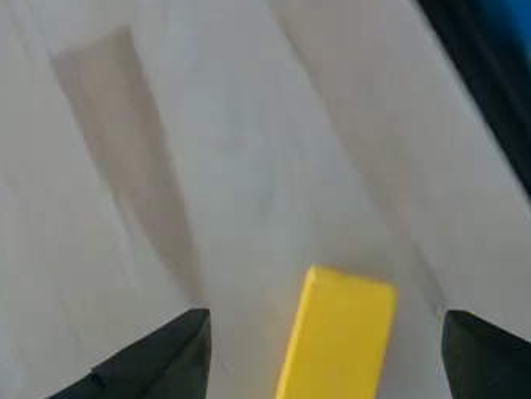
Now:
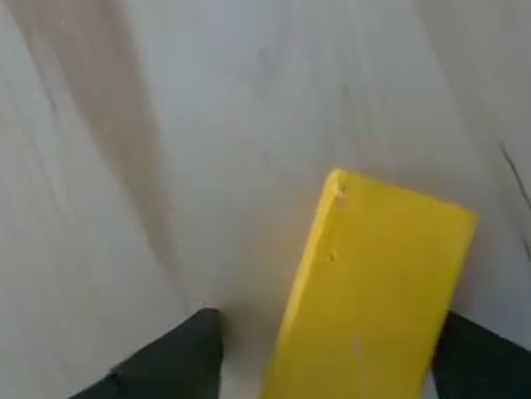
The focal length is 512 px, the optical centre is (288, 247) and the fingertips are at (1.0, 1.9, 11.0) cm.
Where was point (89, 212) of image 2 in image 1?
[155, 298]
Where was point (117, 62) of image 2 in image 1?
[170, 204]
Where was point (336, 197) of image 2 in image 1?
[313, 283]
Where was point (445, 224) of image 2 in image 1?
[380, 296]
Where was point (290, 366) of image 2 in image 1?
[292, 387]
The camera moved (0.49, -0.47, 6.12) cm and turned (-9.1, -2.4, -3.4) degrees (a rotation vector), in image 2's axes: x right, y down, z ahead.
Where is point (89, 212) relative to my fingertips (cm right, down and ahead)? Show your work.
Match in image 1: (155, 298)
Lens distortion: small
Corrected for the turn = (155, 298) rotated by (9.1, 2.4, 3.4) degrees = (178, 209)
Disparity in x = 178 − 89 = 89 px
Pixels from centre = 178 − 288 = -110 px
Depth = (focal length × move right − pixels from centre × move ahead) / disparity = (512 × 0.49 − (-110) × 6.12) / 89 = (250.88 − (-673.2)) / 89 = 924.08 / 89 = 10.4 cm
Right of the camera = (x − centre x) × depth / focal length = (89 − 288) × 10.4 / 512 = -4.0 cm
Down from the camera = (y − centre y) × depth / focal length = (212 − 247) × 10.4 / 512 = -0.7 cm
Offset = (right, down, depth) − fingertips = (-4.0, -0.7, 10.4) − (1.0, 1.9, 11.0) = (-5.0, -2.6, -0.6) cm
Would the fingertips close on that exact spot? no
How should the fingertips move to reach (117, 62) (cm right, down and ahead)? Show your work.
Match in image 1: (170, 204)
Lens distortion: small
Corrected for the turn = (170, 204) rotated by (9.1, 2.4, 3.4) degrees = (195, 115)
Disparity in x = 195 − 117 = 78 px
Pixels from centre = 195 − 288 = -93 px
Depth = (focal length × move right − pixels from centre × move ahead) / disparity = (512 × 0.49 − (-93) × 6.12) / 78 = (250.88 − (-569.16)) / 78 = 820.04 / 78 = 10.5 cm
Right of the camera = (x − centre x) × depth / focal length = (117 − 288) × 10.5 / 512 = -3.5 cm
Down from the camera = (y − centre y) × depth / focal length = (62 − 247) × 10.5 / 512 = -3.8 cm
Offset = (right, down, depth) − fingertips = (-3.5, -3.8, 10.5) − (1.0, 1.9, 11.0) = (-4.5, -5.7, -0.5) cm
Would the fingertips close on that exact spot? no
